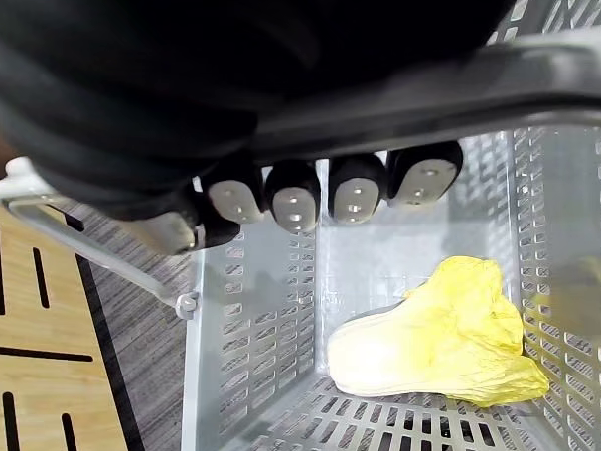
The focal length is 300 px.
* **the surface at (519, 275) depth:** 28.6 centimeters
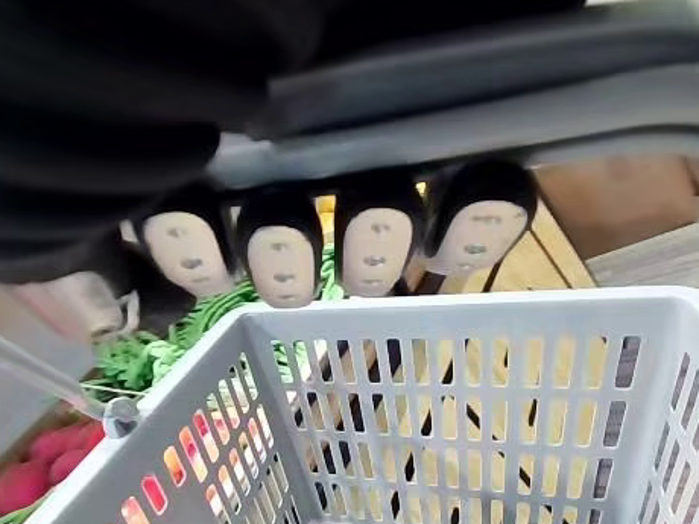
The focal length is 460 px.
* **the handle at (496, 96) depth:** 6.6 centimeters
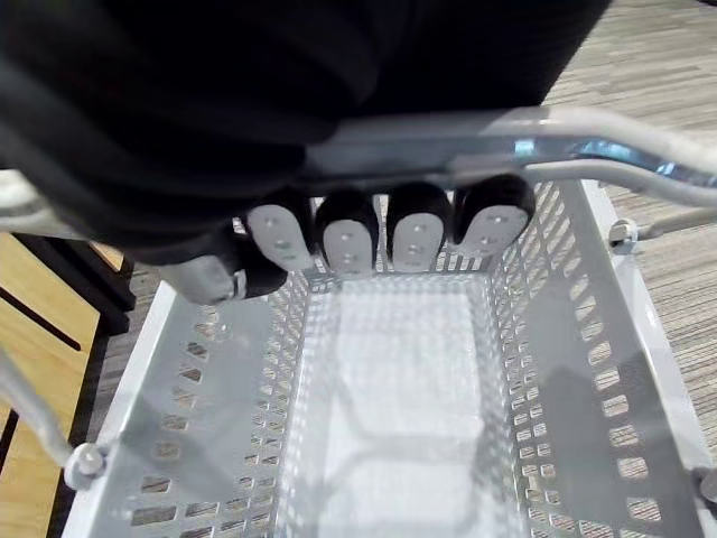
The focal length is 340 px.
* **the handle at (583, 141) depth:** 6.5 centimeters
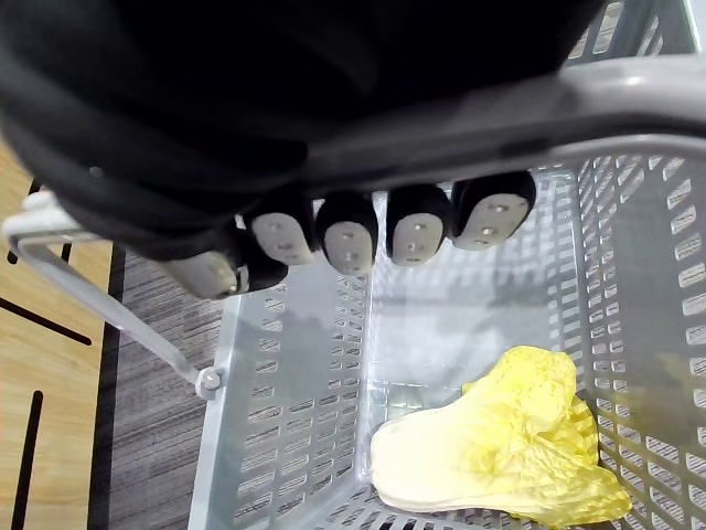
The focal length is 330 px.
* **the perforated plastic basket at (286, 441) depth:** 22.5 centimeters
